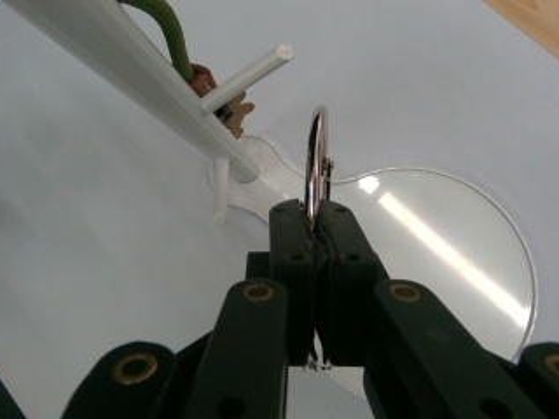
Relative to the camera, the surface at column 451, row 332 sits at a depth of 61 millimetres.
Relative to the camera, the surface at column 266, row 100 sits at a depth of 311 millimetres.
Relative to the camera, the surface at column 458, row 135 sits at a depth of 284 millimetres.
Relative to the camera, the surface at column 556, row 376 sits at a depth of 53 millimetres.
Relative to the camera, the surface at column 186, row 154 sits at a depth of 318 millimetres.
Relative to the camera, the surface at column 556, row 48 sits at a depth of 298 millimetres.
